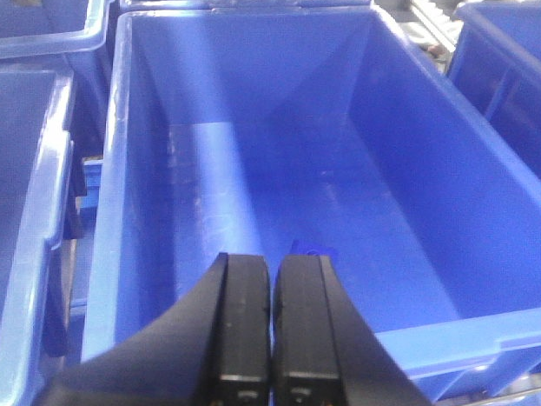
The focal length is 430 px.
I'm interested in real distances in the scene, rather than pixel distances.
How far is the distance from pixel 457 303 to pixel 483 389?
8.7 cm

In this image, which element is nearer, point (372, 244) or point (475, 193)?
point (475, 193)

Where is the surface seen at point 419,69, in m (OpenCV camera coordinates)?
(0.166, -0.148, 0.484)

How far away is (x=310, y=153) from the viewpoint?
628mm

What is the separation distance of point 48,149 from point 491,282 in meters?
0.404

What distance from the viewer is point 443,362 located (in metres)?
0.256

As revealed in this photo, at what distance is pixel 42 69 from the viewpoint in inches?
17.09

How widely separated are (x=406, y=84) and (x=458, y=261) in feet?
0.694

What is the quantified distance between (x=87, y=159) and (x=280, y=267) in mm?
493

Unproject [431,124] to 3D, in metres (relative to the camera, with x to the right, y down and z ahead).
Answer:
(0.174, -0.085, 0.472)

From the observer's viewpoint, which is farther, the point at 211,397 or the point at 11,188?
the point at 11,188

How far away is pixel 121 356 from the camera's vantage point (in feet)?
0.232

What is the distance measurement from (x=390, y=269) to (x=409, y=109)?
0.189 m

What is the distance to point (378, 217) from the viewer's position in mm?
543

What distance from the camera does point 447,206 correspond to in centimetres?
45.7

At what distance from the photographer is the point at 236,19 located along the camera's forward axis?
55.3 cm

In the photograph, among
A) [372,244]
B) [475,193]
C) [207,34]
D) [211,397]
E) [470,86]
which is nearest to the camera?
[211,397]

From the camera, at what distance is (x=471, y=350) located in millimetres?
261

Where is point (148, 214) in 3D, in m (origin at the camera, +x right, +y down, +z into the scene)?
(-0.123, 0.011, 0.434)

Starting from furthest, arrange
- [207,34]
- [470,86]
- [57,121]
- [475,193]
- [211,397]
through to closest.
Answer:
[470,86] → [207,34] → [475,193] → [57,121] → [211,397]

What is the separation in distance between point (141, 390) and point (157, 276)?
407mm

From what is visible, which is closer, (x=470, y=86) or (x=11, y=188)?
(x=11, y=188)

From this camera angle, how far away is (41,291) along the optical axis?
0.268m
